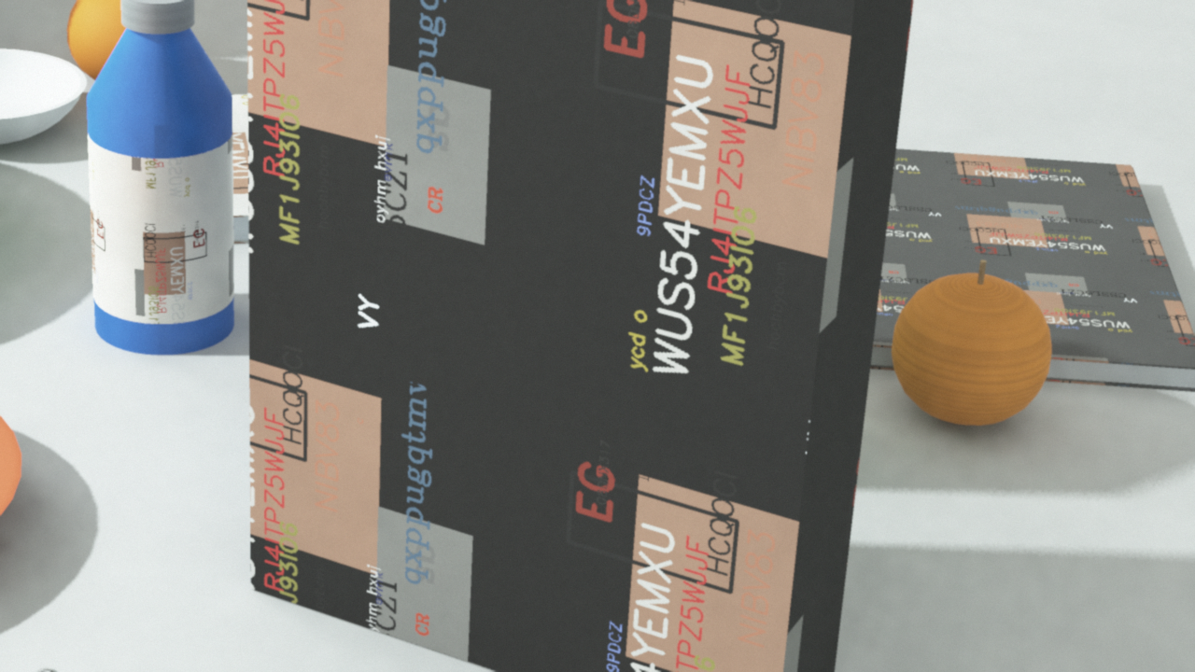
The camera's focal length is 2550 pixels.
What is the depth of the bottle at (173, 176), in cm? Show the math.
True span ≈ 5.9 cm
Edge pixels: (90, 178), (233, 175)
Span in pixels = √((233 - 90)² + (178 - 175)²) = 143 px
Depth = focal length × true span / span in pixels = 2550 × 5.9 / 143 = 105.2 cm
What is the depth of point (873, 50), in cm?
75.8
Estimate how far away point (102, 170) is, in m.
1.06
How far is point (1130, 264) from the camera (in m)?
1.20
